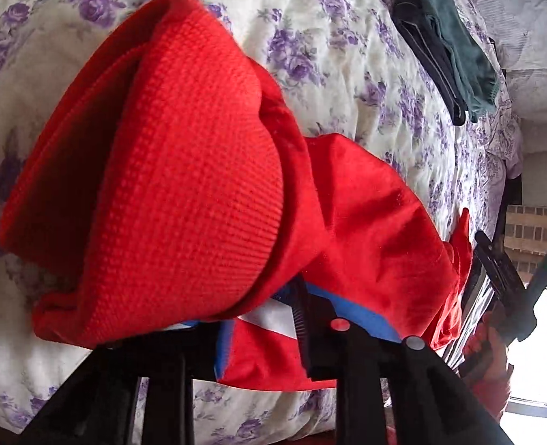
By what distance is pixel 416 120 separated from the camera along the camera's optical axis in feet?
0.737

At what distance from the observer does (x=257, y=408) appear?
130 millimetres

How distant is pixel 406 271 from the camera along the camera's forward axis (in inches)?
6.45

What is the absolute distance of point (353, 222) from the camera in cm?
13.3

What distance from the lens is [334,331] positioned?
2.97 inches

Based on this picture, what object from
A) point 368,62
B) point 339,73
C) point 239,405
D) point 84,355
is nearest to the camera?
point 84,355

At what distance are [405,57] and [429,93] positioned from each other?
66mm

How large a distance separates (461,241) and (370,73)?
1.049 ft

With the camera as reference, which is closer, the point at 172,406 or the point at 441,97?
the point at 172,406

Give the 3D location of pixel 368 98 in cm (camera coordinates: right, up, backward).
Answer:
(7.7, 9.8, -17.1)

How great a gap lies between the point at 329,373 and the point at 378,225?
0.319 feet

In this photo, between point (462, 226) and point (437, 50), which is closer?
point (437, 50)

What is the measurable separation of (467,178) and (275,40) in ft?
1.635

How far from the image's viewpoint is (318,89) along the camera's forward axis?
0.138m

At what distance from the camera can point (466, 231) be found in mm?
340

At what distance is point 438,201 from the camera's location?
26.9 cm

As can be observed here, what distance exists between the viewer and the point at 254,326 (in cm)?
12.1

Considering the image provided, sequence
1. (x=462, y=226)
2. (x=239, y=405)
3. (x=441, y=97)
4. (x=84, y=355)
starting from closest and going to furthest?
(x=84, y=355), (x=239, y=405), (x=441, y=97), (x=462, y=226)

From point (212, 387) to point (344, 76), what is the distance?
0.218 meters

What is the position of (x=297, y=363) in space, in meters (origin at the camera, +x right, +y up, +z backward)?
(0.014, -0.078, -0.123)

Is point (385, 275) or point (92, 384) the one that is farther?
point (385, 275)

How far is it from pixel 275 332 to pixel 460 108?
1.450 ft

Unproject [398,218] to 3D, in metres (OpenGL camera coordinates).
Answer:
(0.080, 0.002, -0.145)
